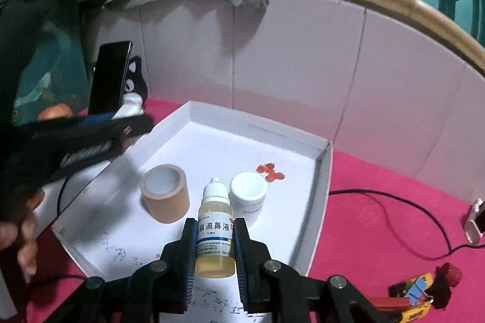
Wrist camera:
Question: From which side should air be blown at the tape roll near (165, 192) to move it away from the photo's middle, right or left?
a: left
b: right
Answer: b

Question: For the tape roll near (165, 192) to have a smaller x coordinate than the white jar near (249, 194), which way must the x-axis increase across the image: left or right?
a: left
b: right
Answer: b

